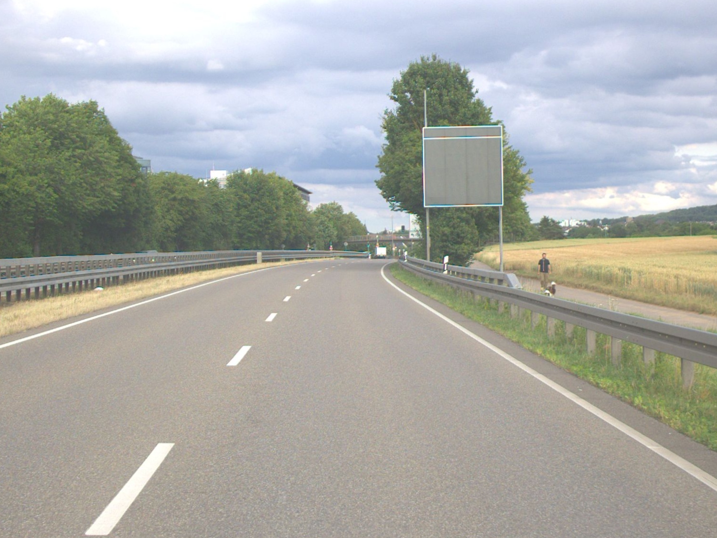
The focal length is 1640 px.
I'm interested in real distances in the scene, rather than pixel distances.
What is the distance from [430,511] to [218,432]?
4079 millimetres

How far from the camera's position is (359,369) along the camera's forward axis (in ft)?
63.6

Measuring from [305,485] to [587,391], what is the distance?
685cm

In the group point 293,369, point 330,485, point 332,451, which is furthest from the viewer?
point 293,369

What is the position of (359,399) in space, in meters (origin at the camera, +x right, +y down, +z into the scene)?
(0.01, 1.24, 15.61)

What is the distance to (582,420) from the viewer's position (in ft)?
45.4

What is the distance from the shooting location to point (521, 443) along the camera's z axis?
12.3m

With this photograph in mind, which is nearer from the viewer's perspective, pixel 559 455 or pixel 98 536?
pixel 98 536

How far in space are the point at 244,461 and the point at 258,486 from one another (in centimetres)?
125

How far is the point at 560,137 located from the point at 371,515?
216ft

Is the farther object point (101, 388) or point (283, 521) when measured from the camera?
point (101, 388)

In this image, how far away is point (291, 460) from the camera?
37.1 ft

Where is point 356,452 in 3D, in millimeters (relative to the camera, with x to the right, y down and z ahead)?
(-18, 1318, 11869)

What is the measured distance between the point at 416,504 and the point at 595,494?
1.19 metres

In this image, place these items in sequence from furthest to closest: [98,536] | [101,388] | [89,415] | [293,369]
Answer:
[293,369]
[101,388]
[89,415]
[98,536]

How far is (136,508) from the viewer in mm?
9230

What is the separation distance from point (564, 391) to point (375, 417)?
3185mm

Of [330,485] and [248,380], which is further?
[248,380]

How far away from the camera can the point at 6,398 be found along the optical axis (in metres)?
15.6

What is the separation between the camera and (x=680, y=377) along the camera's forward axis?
17862 millimetres

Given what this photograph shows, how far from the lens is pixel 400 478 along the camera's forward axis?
34.3 ft

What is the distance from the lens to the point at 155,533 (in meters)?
8.55

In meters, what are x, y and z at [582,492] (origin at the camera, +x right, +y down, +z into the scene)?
(1.36, 1.35, 9.96)
